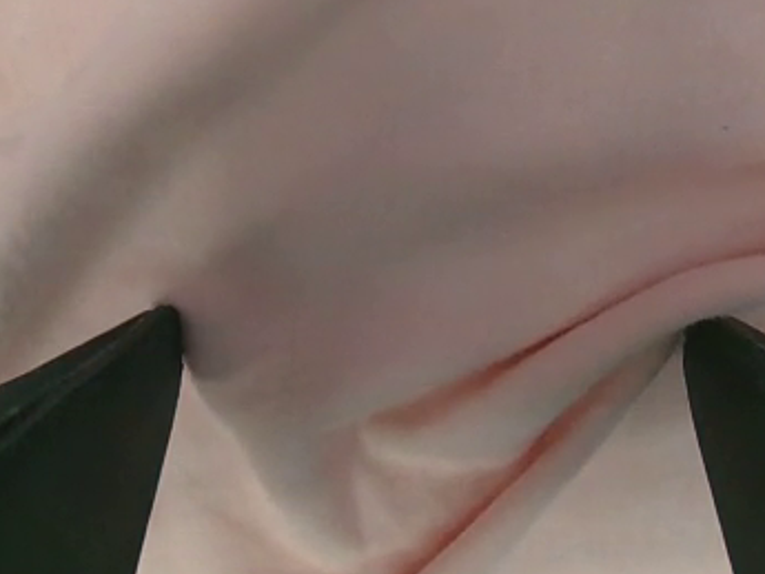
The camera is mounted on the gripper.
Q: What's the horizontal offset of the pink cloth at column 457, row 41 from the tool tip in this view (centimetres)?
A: Right 0.4 cm
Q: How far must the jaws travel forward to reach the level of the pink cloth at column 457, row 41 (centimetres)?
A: 2.3 cm
